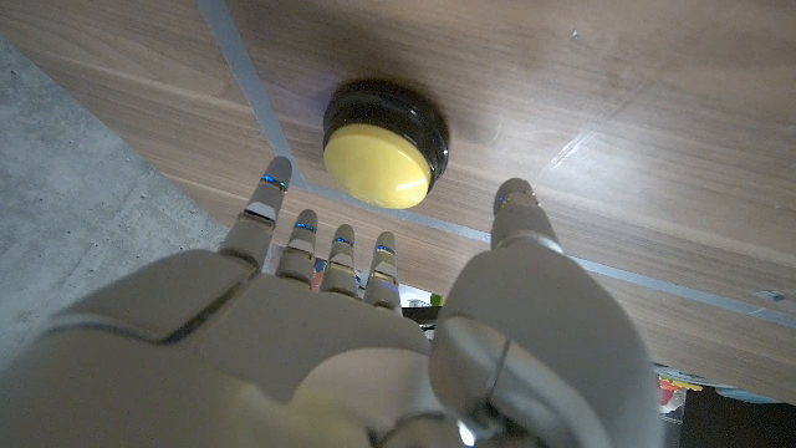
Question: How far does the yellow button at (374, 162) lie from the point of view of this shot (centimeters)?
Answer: 16.4 cm

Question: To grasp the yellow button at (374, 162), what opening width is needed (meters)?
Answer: 0.067 m

